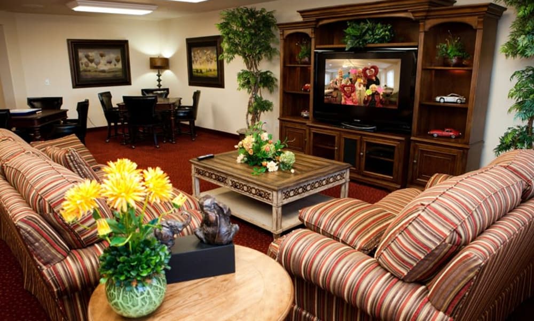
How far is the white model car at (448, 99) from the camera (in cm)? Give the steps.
Endpoints: (434, 98), (465, 99)
Actual size ≈ 33.2 cm
Apparent size = sqrt((465 - 434)^2 + (99 - 98)^2) = 31 px
Focal length ≈ 390 px
Distance from the camera = focal length * actual size / apparent size = 390 * 33.2 / 31 = 417.7 cm
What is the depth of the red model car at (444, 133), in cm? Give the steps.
Endpoints: (427, 132), (461, 134)
Actual size ≈ 36.6 cm
Apparent size = sqrt((461 - 427)^2 + (134 - 132)^2) = 34 px
Distance from the camera = focal length * actual size / apparent size = 390 * 36.6 / 34 = 419.8 cm
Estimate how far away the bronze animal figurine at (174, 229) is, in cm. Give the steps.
Endpoints: (186, 211), (162, 243)
Actual size ≈ 16.1 cm
Apparent size = sqrt((186 - 162)^2 + (243 - 211)^2) = 40 px
Distance from the camera = focal length * actual size / apparent size = 390 * 16.1 / 40 = 157.0 cm
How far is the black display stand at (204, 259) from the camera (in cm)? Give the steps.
Endpoints: (169, 261), (234, 249)
Actual size ≈ 27.5 cm
Apparent size = sqrt((234 - 169)^2 + (261 - 249)^2) = 66 px
Distance from the camera = focal length * actual size / apparent size = 390 * 27.5 / 66 = 162.5 cm
